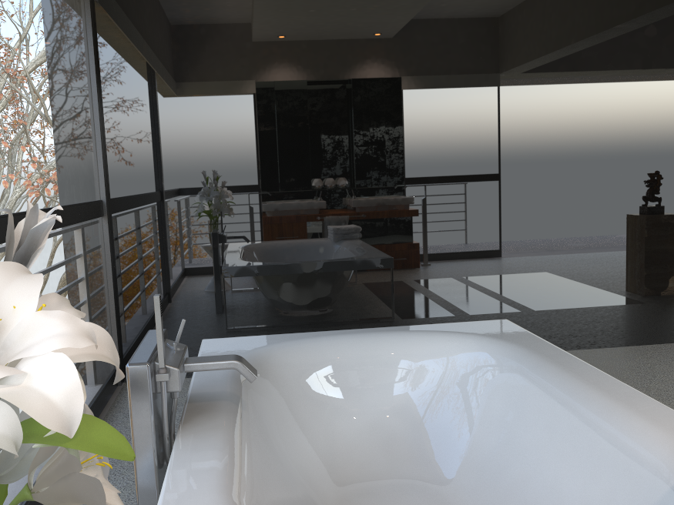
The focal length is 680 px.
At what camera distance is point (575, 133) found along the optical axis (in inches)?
165

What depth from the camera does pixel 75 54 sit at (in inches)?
245

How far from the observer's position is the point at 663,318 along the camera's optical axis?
440 centimetres

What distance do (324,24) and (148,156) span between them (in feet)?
4.14

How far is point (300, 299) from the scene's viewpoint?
161 inches

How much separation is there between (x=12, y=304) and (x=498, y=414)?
207cm

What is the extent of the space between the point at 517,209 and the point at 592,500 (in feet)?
8.52

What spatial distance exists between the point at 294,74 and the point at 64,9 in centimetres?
330

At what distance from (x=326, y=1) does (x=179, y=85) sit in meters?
0.97

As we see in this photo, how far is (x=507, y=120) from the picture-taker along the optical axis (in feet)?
13.5

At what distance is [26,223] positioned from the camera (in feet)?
2.38

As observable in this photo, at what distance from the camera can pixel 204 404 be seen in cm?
202

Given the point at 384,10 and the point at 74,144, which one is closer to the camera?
the point at 384,10

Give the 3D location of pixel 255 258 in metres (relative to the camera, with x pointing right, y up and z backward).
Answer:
(-0.48, -0.03, -4.02)

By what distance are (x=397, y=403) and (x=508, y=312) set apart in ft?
5.74

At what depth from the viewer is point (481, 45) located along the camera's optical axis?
4057 millimetres

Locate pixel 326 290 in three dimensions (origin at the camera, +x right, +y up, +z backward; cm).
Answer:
(-6, -23, -410)

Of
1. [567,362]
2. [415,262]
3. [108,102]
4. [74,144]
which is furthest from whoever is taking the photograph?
[74,144]

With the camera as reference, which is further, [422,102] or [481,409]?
[422,102]

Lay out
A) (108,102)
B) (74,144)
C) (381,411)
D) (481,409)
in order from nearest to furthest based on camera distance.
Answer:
(481,409) < (381,411) < (108,102) < (74,144)

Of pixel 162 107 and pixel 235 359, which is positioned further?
pixel 162 107

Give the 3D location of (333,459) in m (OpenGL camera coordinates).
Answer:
(-0.01, -0.78, -2.57)

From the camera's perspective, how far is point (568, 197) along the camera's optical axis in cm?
423
